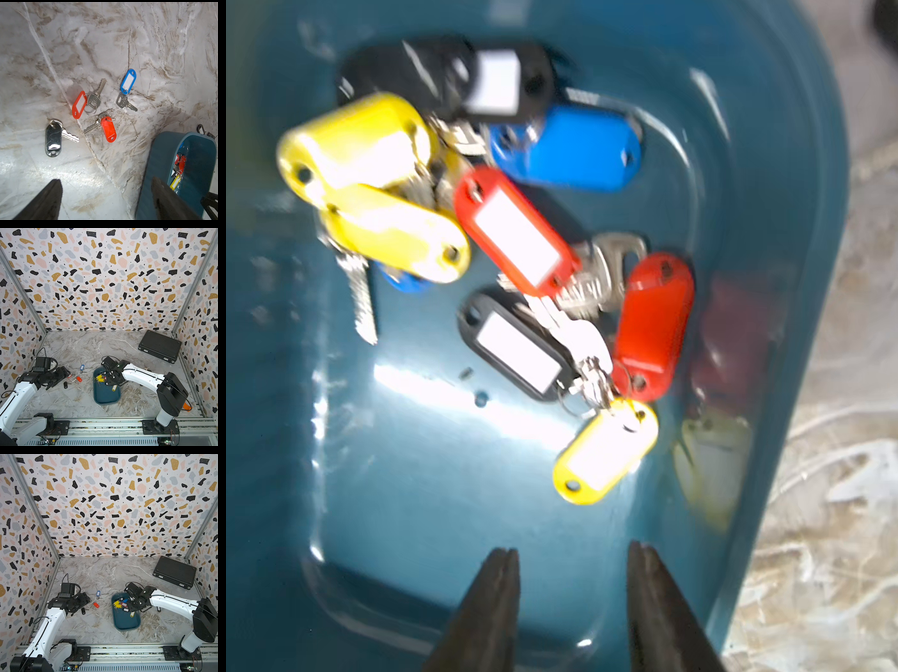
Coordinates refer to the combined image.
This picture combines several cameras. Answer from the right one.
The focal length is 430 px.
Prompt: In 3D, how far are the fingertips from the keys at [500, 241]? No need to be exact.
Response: 9 cm

